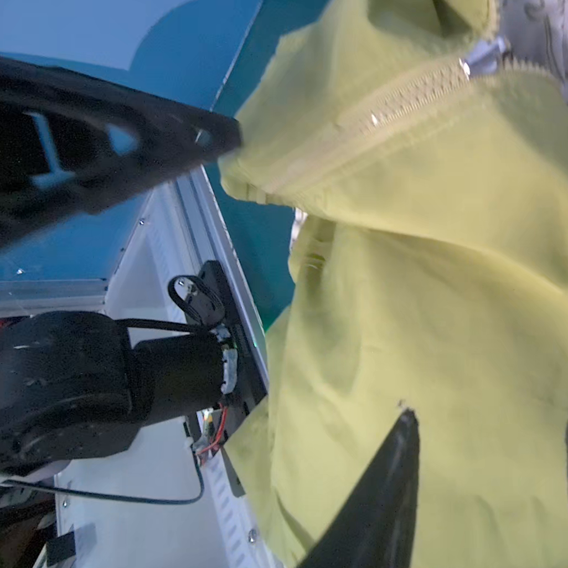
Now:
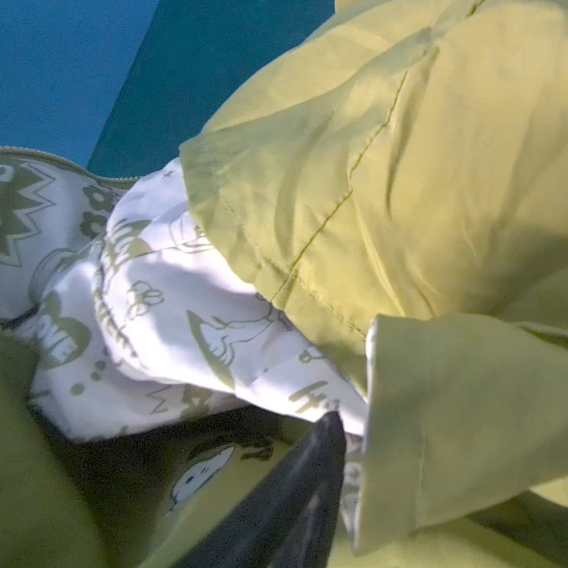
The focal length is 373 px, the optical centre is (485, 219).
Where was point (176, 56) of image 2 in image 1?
out of view
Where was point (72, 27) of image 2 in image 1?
out of view
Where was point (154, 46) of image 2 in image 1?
out of view
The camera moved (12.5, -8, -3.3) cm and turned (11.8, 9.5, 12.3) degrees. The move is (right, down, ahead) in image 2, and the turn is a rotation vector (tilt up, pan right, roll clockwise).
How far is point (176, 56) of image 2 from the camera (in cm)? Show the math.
Match in image 1: out of view, so can't triangulate
Depth ≈ 37.8 cm
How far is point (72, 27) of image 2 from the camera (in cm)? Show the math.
Match in image 1: out of view, so can't triangulate
Depth ≈ 38.5 cm
